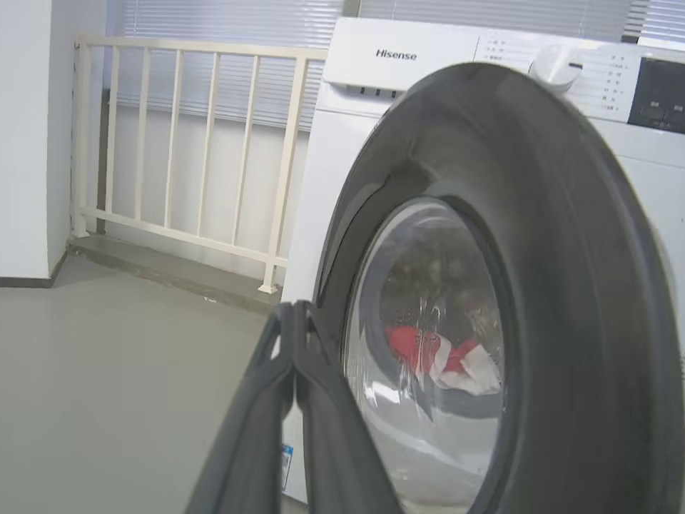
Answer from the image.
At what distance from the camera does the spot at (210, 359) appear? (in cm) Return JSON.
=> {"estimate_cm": 101.0}
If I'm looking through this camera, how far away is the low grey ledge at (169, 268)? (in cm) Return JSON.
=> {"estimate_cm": 135.0}
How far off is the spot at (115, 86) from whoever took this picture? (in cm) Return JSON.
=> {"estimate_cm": 120.9}
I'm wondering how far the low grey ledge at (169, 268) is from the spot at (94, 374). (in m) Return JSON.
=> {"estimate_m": 0.579}
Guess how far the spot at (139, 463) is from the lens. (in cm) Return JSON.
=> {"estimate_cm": 64.2}
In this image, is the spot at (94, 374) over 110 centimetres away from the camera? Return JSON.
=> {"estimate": false}
